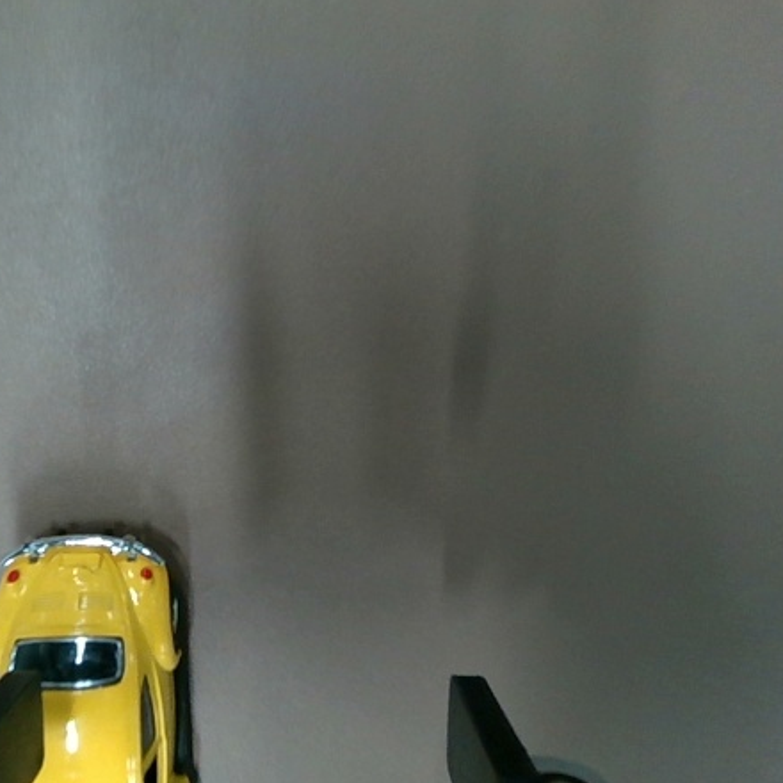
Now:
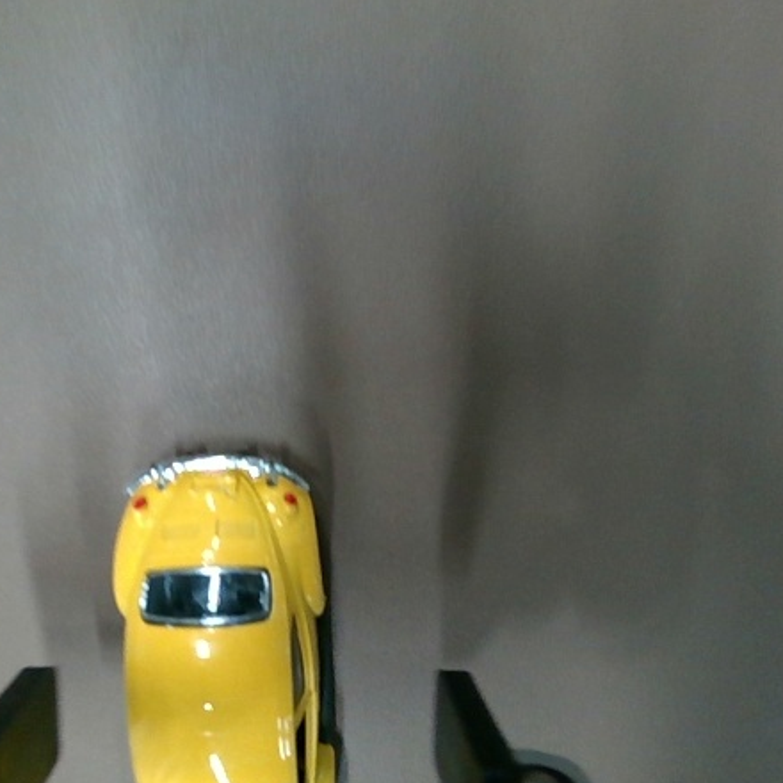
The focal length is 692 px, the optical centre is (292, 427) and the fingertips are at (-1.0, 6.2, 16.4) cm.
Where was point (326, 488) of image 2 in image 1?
[183, 555]
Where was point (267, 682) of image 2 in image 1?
[118, 737]
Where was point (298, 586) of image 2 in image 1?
[150, 649]
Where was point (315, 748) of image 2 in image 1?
out of view
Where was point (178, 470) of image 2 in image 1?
[50, 545]
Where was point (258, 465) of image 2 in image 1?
[119, 544]
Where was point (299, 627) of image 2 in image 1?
[151, 684]
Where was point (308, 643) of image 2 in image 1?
[159, 696]
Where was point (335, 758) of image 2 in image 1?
out of view
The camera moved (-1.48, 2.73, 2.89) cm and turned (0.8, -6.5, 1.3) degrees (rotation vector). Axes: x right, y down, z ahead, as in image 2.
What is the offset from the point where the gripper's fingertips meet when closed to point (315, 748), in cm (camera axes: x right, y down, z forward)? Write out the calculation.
Same point in image 1: out of view, so can't triangulate
Depth by eye ≈ 15.4 cm
Right of the camera = (x − centre x) × depth / focal length = (315 − 292) × 15.4 / 692 = 0.5 cm
Down from the camera = (y − centre y) × depth / focal length = (748 − 427) × 15.4 / 692 = 7.1 cm
From the fingertips = (right, down, depth) − fingertips = (0.5, 7.1, 15.4) − (-1.0, 6.2, 16.4) = (1.5, 0.9, -1.0) cm
Would closing now pinch that exact spot? yes
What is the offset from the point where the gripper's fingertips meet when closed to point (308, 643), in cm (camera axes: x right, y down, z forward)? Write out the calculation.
Same point in image 1: (159, 696)
Lens distortion: small
With the camera's turn undone = (159, 696) rotated by (-0.8, 6.5, -1.3) degrees = (245, 705)
Shift in x = 245 − 308 = -63 px
Pixels from centre = 245 − 292 = -47 px
Depth = (focal length × move right − pixels from centre × move ahead) / shift = (692 × (-1.48) − (-47) × 2.89) / (-63) = (-1024.16 − (-135.83)) / (-63) = -888.33 / (-63) = 14.1 cm
Right of the camera = (x − centre x) × depth / focal length = (308 − 292) × 14.1 / 692 = 0.3 cm
Down from the camera = (y − centre y) × depth / focal length = (643 − 427) × 14.1 / 692 = 4.4 cm
From the fingertips = (right, down, depth) − fingertips = (0.3, 4.4, 14.1) − (-1.0, 6.2, 16.4) = (1.3, -1.8, -2.3) cm
Would closing now pinch that exact spot? no
